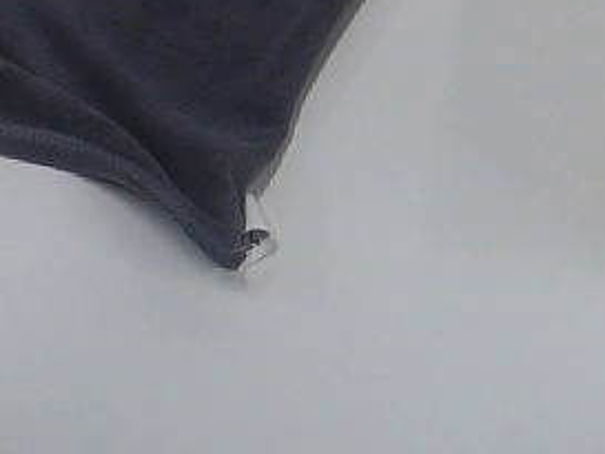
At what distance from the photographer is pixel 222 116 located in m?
0.500

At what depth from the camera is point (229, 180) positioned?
0.466 m

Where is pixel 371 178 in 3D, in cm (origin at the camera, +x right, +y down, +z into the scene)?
(3.0, -2.2, 49.0)

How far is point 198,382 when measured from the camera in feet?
1.379

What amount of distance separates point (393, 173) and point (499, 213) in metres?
0.050

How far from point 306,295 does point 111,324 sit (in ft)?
0.256

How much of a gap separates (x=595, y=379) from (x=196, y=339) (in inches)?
6.07

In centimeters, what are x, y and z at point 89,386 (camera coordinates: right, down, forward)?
(-8.0, 6.0, 41.8)

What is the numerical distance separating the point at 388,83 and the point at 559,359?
0.168 meters

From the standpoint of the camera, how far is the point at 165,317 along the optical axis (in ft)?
1.441

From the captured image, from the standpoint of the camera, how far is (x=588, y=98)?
0.524 meters

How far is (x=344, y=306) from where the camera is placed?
444 millimetres

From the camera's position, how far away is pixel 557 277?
0.455 m

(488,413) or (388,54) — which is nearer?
(488,413)

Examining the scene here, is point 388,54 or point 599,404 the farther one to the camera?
point 388,54

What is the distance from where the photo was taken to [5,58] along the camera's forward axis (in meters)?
0.518

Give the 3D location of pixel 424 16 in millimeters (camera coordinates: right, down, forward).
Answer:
(62, -107, 562)

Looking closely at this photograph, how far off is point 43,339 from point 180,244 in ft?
0.226

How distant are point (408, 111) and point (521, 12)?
9.7 cm

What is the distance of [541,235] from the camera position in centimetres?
47.0
